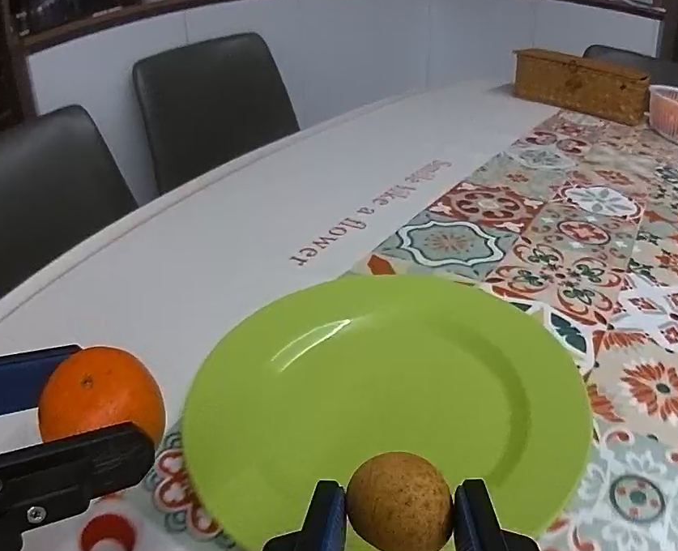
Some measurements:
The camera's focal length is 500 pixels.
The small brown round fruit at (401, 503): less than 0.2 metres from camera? Yes.
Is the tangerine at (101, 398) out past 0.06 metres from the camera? Yes.
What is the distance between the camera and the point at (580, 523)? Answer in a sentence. Relative to the camera, the point at (580, 523) sits at a depth of 0.197 metres.
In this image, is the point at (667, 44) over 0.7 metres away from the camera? Yes.
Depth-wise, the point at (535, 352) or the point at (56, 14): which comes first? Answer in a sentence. Between the point at (535, 352) and the point at (56, 14), the one more in the foreground is the point at (535, 352).
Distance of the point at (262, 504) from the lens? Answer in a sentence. The camera is separated from the point at (262, 504) by 0.214 metres.
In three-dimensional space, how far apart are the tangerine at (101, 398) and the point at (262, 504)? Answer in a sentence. The tangerine at (101, 398) and the point at (262, 504) sit about 0.117 metres from each other.
